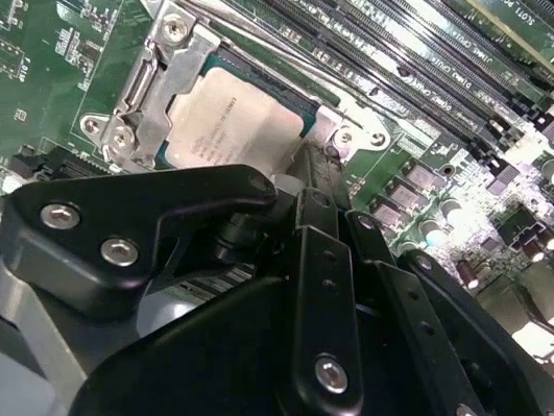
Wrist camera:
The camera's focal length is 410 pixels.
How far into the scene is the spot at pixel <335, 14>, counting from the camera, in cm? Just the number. 13.3
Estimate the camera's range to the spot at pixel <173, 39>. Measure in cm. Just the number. 13.6
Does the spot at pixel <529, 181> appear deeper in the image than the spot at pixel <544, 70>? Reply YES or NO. YES
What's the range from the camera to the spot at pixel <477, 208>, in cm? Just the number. 17.2
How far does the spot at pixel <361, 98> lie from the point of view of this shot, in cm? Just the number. 14.8
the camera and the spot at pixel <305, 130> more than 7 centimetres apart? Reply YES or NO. YES
